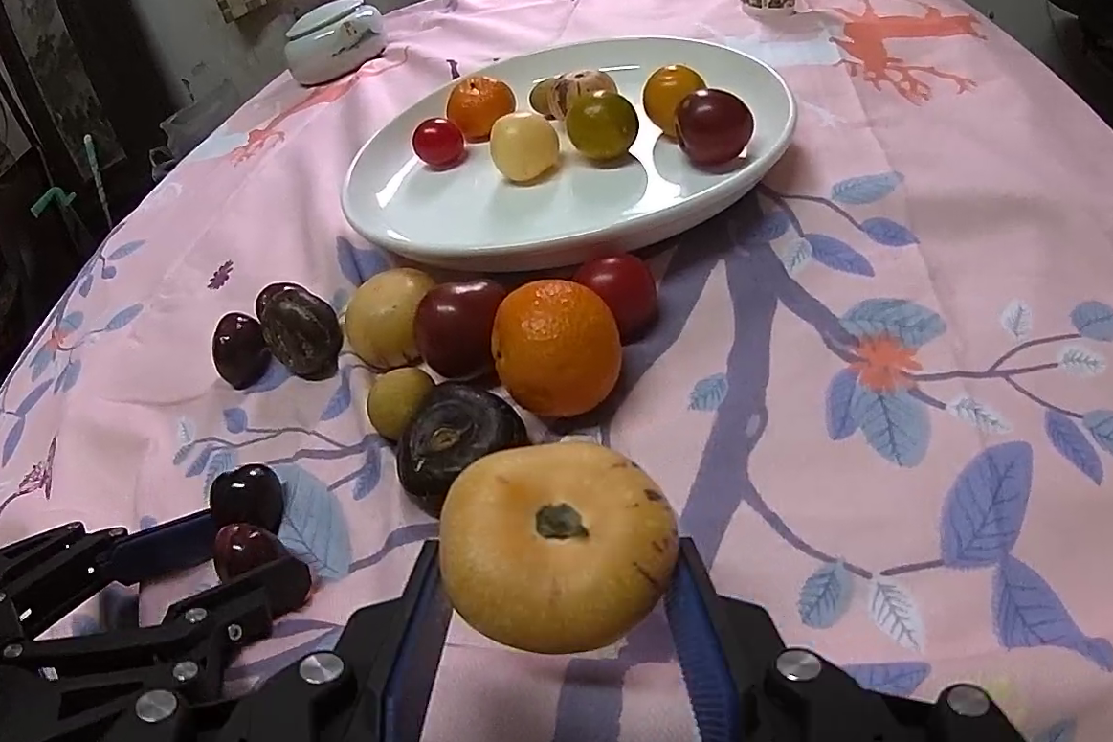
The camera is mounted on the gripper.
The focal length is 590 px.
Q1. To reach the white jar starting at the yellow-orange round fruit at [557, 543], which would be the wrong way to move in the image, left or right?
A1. right

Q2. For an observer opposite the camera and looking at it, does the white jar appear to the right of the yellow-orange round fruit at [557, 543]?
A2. yes

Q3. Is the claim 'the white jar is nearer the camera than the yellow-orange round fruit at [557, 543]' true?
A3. no

